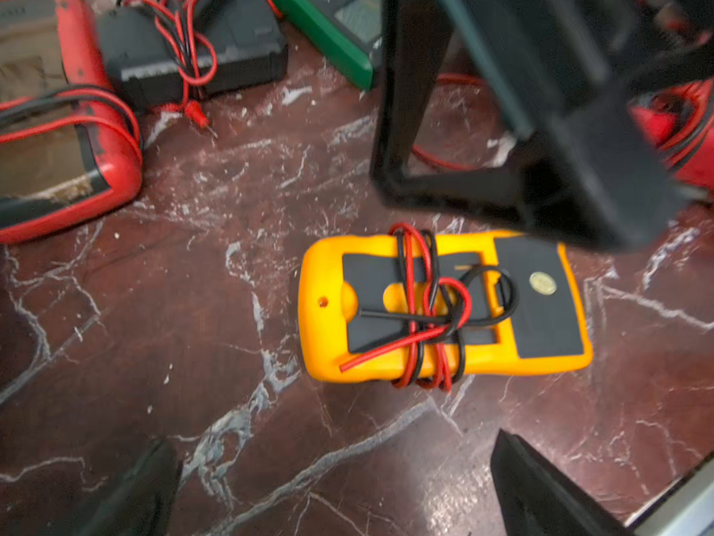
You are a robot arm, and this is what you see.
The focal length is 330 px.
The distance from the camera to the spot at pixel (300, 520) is 159mm.
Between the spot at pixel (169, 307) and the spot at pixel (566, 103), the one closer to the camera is the spot at pixel (566, 103).
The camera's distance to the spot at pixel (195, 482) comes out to 160mm.
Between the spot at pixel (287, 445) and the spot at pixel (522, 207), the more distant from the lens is the spot at pixel (287, 445).
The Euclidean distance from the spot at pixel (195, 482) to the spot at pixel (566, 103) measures 199mm.
